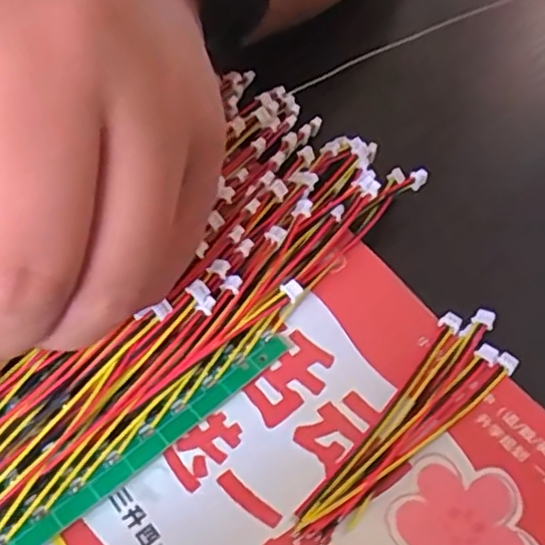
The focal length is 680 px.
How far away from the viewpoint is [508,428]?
17.1cm

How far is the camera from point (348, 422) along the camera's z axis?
171 millimetres

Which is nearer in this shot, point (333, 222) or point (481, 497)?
point (481, 497)

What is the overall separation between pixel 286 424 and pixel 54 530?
0.197ft

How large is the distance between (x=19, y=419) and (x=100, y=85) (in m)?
0.09

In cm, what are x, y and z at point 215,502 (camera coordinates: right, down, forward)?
(-1.4, 5.5, 15.8)

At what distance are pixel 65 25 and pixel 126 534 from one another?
0.359 feet

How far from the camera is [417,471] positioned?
16.4cm

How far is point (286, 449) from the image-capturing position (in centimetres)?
16.6

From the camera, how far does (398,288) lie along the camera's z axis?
19.5 cm

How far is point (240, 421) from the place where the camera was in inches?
6.73

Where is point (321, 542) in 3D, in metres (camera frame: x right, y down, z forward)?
(0.011, 0.060, 0.149)

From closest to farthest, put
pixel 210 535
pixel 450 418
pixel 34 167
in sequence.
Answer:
1. pixel 34 167
2. pixel 210 535
3. pixel 450 418

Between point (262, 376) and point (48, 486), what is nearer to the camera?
point (48, 486)

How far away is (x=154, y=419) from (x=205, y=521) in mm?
28

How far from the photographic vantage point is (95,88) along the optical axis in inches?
4.79

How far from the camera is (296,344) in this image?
0.18 meters

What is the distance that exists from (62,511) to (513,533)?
104 millimetres

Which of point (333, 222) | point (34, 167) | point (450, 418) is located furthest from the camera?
point (333, 222)

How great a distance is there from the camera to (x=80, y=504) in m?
0.15

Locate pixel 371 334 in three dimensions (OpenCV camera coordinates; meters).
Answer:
(0.027, 0.017, 0.186)
